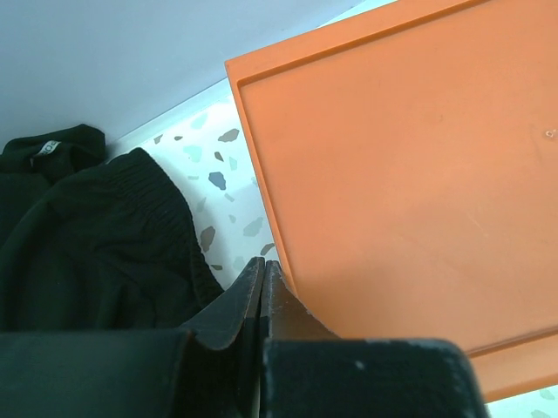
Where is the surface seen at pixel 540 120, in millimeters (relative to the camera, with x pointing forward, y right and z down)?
(131, 100, -36)

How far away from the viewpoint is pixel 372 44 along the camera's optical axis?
0.149 m

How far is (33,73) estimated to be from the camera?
25.9 centimetres

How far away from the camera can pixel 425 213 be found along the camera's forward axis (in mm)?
130

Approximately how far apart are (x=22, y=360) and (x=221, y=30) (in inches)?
13.03

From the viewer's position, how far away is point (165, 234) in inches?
10.81

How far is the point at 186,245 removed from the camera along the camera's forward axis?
26.5 cm

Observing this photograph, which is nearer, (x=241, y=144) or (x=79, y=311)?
(x=79, y=311)

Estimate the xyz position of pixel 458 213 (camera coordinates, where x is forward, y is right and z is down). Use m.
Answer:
(0.128, 0.066, 0.001)

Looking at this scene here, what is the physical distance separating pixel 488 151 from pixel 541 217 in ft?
0.100

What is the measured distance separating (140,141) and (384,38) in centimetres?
27.5

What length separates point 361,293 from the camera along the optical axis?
12.8 cm

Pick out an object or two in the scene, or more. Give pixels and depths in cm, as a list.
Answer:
- orange box (401, 157): 13.7 cm

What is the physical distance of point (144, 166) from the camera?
288 mm

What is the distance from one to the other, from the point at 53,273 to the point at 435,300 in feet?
0.850

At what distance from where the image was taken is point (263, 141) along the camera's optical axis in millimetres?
150

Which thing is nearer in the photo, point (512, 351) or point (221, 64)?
point (512, 351)

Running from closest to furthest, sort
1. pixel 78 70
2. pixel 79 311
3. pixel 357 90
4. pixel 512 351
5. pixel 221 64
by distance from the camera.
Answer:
pixel 512 351 < pixel 357 90 < pixel 79 311 < pixel 78 70 < pixel 221 64
